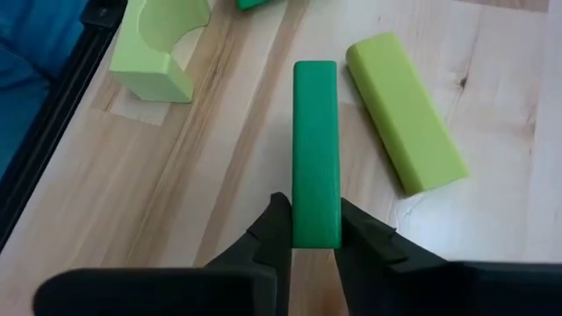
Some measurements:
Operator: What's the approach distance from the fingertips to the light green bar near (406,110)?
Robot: Approx. 2.8 cm.
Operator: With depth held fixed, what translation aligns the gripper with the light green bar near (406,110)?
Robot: Correction is 4.2 cm right and 3.2 cm up.
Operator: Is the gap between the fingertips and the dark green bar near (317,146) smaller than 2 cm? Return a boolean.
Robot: False
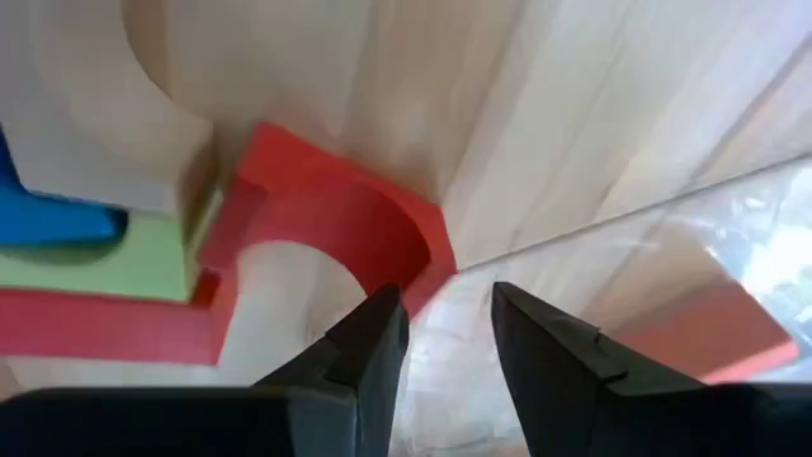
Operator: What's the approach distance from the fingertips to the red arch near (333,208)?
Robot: Approx. 2.2 cm.
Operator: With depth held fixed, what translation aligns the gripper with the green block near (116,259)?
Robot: Correction is 8.6 cm left and 1.3 cm up.
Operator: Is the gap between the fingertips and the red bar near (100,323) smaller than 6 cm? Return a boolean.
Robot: False
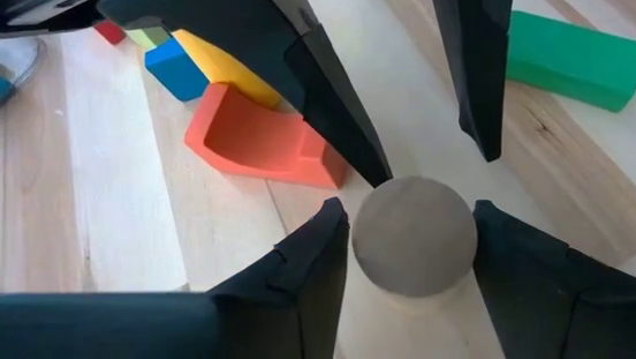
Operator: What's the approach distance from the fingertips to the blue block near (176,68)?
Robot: Approx. 8.2 cm.
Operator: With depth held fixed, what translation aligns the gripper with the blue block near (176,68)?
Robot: Correction is 10.3 cm left and 3.4 cm up.
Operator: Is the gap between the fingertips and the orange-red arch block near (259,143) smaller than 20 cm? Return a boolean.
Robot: True
